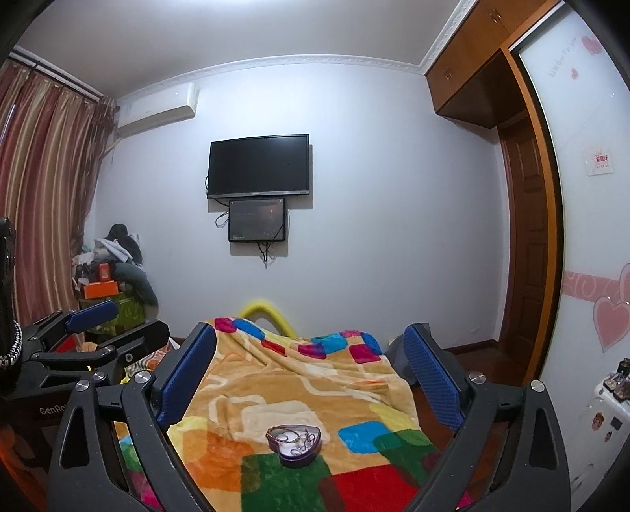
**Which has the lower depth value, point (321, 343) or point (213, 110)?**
Point (321, 343).

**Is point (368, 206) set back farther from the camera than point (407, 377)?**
Yes.

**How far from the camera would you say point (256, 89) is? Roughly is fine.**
1.6 m.

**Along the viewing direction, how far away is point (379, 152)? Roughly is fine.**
1.6 m.

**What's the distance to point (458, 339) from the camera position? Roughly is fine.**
1.7 m.

